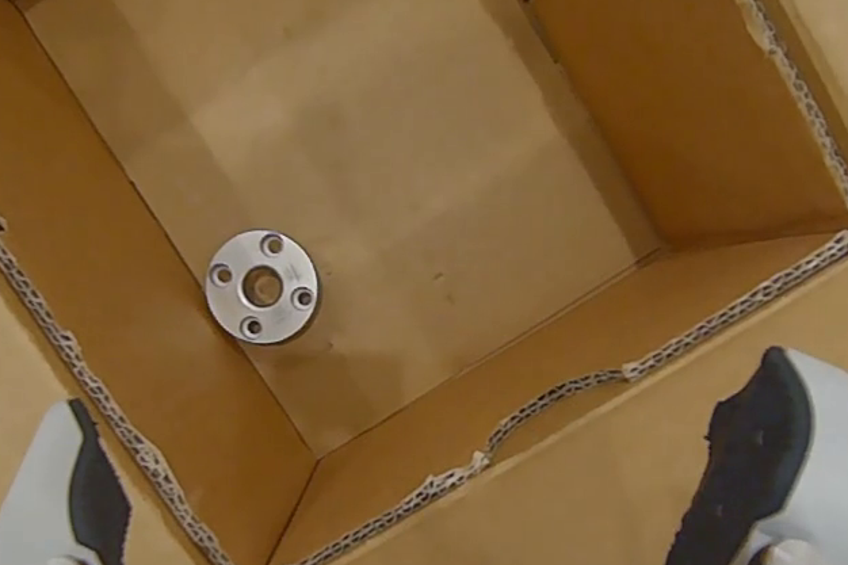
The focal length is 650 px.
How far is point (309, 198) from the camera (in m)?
0.337
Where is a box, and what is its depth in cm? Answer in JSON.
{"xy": [592, 15], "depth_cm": 26.8}
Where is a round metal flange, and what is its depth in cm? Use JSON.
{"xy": [260, 283], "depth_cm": 32.8}
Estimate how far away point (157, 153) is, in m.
0.333
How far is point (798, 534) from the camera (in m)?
0.078
